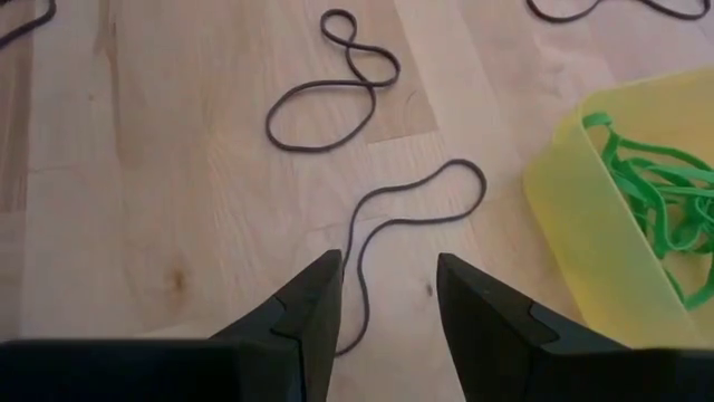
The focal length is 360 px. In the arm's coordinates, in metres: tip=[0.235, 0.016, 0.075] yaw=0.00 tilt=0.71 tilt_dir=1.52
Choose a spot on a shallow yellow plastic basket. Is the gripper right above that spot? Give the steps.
Shallow yellow plastic basket: pixel (661, 111)
Spot straight below the gripper: (373, 295)
Gap right in the image ≈ 0.164 m
Gap up in the image ≈ 0.100 m
Image right, in the arm's axes = (cos(yaw), sin(yaw)) = (cos(0.00), sin(0.00)) = (1.000, 0.000)
Image up, in the arm's axes = (-sin(yaw), cos(yaw)) = (0.000, 1.000)
Move = gap right × image right + gap up × image up = 0.164 × (1.000, 0.000) + 0.100 × (0.000, 1.000) = (0.164, 0.100) m
Target = tip + move = (0.235, 0.016) + (0.164, 0.100) = (0.399, 0.116) m
Distance to move = √(0.164² + 0.100²) = 0.192 m
Lined up (within 0.02 m)? 0.192 ≥ 0.02, so no
